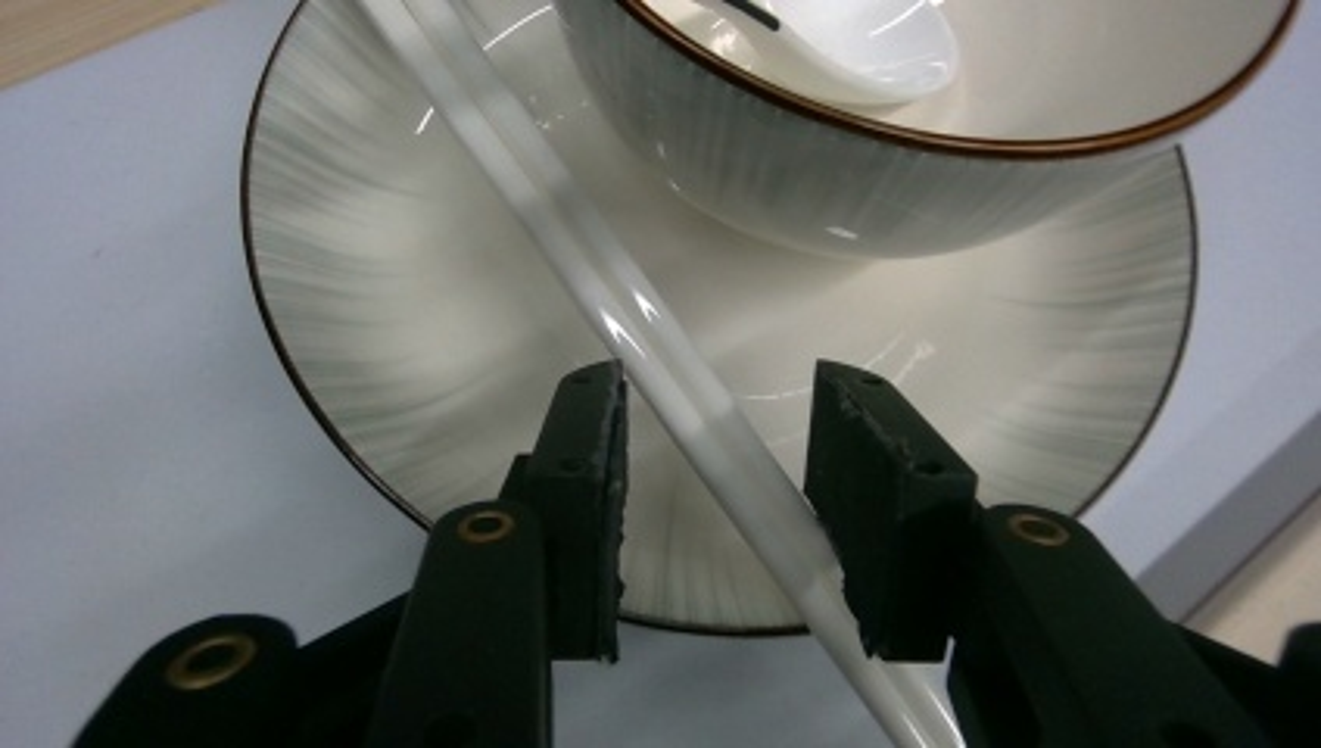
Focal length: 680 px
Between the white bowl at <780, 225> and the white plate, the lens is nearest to the white bowl.
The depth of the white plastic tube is 131 millimetres.
